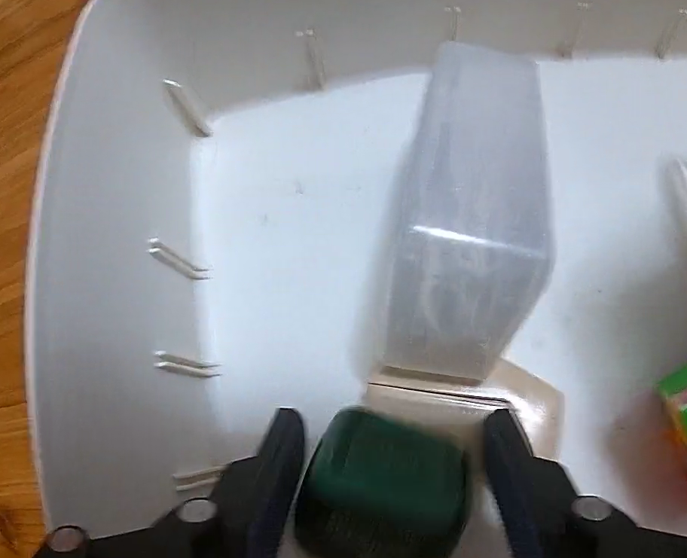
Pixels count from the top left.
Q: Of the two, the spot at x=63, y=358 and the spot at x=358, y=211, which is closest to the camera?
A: spot at x=63, y=358
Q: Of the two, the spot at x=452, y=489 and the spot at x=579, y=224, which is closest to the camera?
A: spot at x=452, y=489
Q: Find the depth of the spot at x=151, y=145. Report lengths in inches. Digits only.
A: 5.7
